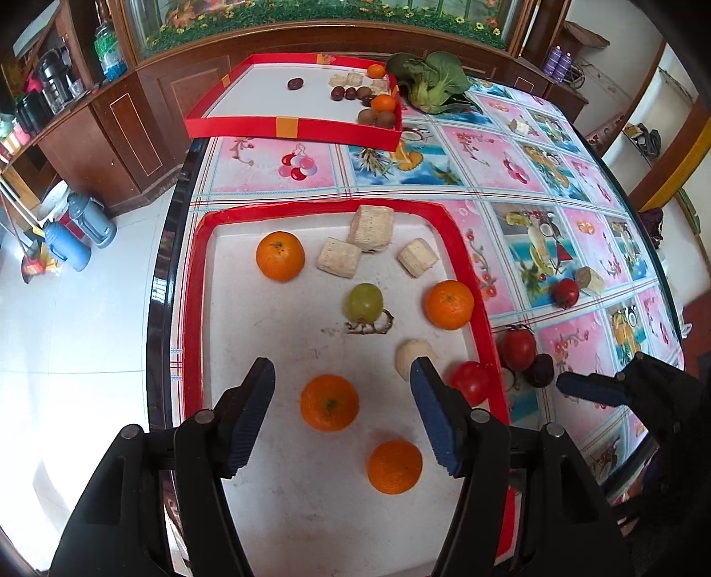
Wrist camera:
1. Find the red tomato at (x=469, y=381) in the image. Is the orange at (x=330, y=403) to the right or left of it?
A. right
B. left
B
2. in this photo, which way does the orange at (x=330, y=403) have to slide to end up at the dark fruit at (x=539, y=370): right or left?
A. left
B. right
B
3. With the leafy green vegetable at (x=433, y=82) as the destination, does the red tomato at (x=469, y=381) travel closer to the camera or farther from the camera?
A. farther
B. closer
A
